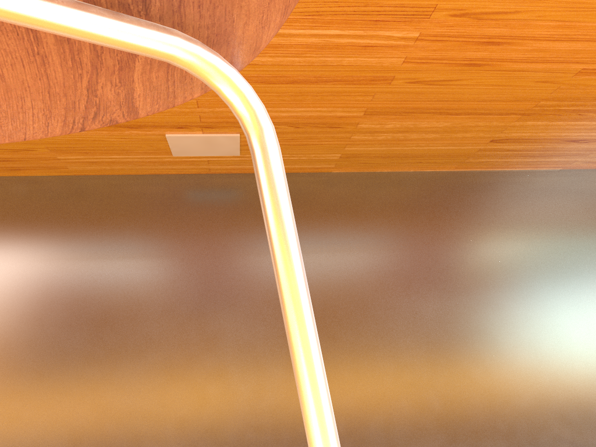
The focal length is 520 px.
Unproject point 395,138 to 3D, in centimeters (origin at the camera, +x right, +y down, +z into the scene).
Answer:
(16, -14, 87)

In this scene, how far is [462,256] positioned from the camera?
1.03 meters

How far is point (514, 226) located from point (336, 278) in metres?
0.39

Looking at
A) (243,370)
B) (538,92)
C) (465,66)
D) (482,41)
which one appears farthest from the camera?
(243,370)

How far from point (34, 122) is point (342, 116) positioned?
0.59 metres

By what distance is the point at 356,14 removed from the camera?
0.53m

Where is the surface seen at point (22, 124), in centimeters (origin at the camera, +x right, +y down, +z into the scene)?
(-12, -4, 22)

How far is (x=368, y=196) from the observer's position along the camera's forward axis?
104cm

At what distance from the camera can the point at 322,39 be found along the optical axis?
57 cm

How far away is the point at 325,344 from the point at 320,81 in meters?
0.51

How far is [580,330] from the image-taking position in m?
1.03

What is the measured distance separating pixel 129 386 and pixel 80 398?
0.08 metres

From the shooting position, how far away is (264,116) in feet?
0.66

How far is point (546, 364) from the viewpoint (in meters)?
1.00

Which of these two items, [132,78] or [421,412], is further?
[421,412]

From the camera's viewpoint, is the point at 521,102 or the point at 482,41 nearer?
the point at 482,41

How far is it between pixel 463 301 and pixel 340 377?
284mm

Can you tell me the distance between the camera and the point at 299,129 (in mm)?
814

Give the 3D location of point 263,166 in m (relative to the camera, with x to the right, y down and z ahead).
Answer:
(-0.01, -0.02, 0.20)

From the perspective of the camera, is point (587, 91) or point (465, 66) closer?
point (465, 66)

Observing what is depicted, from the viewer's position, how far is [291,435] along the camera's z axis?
0.92 metres

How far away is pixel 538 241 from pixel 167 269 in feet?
2.43

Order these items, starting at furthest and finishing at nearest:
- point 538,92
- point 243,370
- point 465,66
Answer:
1. point 243,370
2. point 538,92
3. point 465,66
